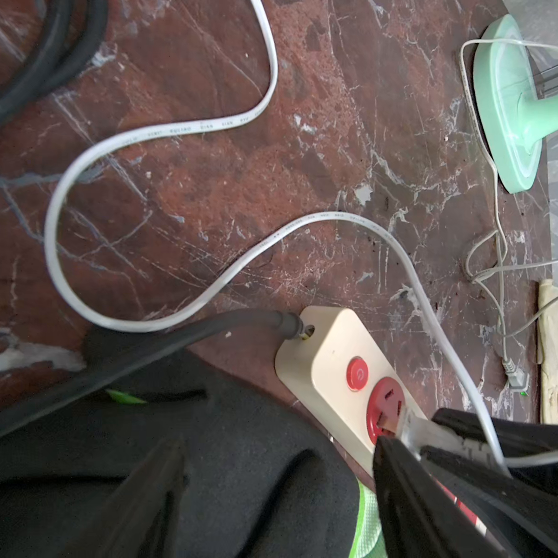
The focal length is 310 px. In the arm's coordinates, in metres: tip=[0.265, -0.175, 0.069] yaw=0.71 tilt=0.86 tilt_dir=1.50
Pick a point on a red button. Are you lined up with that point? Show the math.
Red button: pixel (356, 375)
Where the gripper would land if lowered vertically: (209, 417)
Gap right in the picture ≈ 0.075 m
Gap up in the picture ≈ 0.009 m
Picture right, in the arm's axes = (cos(yaw), sin(yaw)) = (cos(0.71), sin(0.71)) = (0.758, 0.652)
Picture up, in the arm's axes = (-sin(yaw), cos(yaw)) = (-0.652, 0.758)
Move = gap right · picture right + gap up · picture up = 0.075 · (0.758, 0.652) + 0.009 · (-0.652, 0.758) = (0.051, 0.056) m
Target = tip + move = (0.265, -0.175) + (0.051, 0.056) = (0.316, -0.119) m
Length of the move = √(0.051² + 0.056²) = 0.076 m
Lined up (within 0.02 m)? 0.076 ≥ 0.02, so no
